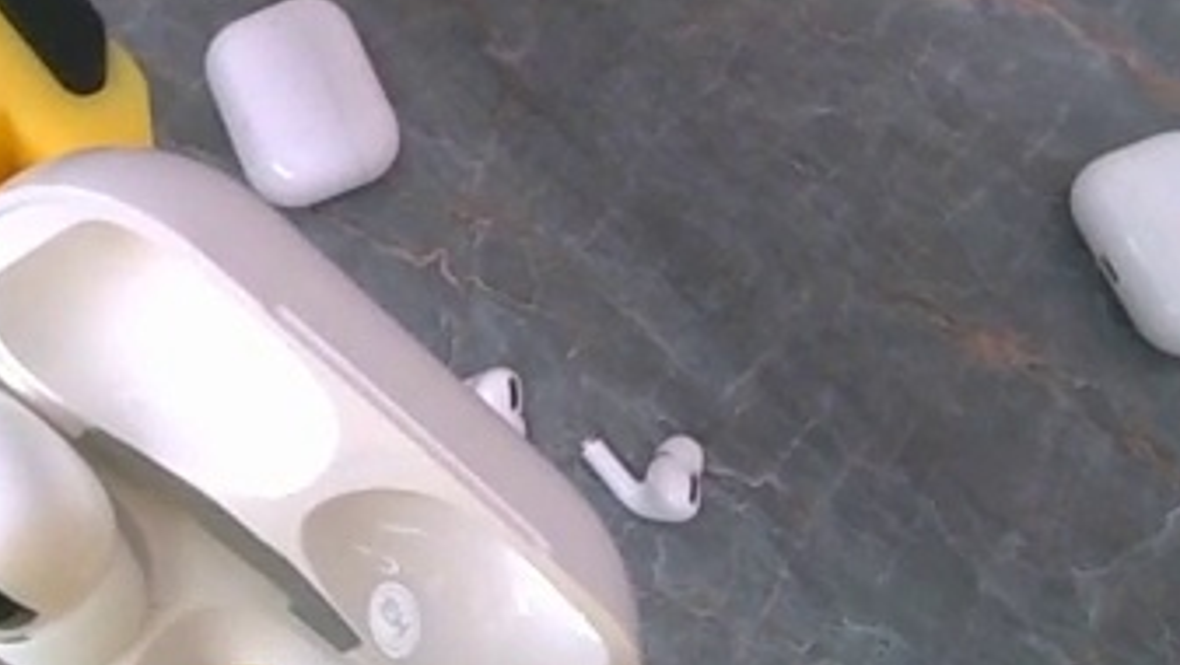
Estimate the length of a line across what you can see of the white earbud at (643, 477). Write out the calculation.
Real size ≈ 2.5 cm
Opposite edges: (600, 477), (698, 477)
Apparent size = 698 − 600 = 98 px
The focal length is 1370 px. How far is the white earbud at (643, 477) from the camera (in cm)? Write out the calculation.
Distance from the camera = focal length × real size ÷ apparent size = 1370 × 2.5 ÷ 98 = 34.9 cm
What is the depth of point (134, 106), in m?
0.107
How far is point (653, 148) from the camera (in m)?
0.393
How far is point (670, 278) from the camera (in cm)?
37.9
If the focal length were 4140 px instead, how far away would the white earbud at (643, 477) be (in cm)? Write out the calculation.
Distance from the camera = focal length × real size ÷ apparent size = 4140 × 2.5 ÷ 98 = 105.6 cm
